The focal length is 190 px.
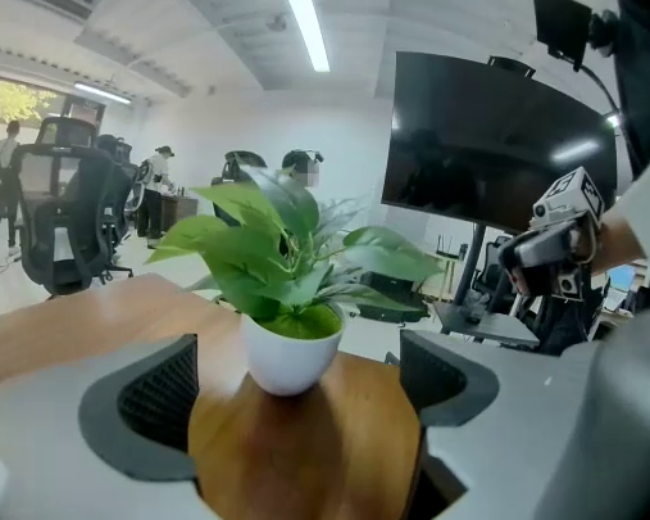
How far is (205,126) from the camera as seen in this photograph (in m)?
2.531

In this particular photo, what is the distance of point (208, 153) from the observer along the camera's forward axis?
2643mm

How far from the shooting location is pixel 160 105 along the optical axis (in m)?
2.434

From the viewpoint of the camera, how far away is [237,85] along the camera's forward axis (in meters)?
2.338

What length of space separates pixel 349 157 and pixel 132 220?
13.231 feet

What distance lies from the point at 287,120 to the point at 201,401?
10.695ft

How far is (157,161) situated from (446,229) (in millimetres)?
4225

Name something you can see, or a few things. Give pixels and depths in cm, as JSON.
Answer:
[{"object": "small white pot", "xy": [292, 357], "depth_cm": 14.1}]

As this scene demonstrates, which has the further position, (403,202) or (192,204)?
(192,204)

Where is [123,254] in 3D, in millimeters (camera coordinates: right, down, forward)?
(-2444, 5, 1649)

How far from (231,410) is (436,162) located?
0.923 m

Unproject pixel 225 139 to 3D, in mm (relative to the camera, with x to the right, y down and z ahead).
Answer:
(-1632, -1994, 2575)

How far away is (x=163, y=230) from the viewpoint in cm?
259.5

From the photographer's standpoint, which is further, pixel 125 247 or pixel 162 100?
pixel 162 100

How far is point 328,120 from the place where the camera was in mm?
2415

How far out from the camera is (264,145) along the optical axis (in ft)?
8.428

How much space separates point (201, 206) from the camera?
2900 millimetres

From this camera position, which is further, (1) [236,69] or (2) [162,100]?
(2) [162,100]
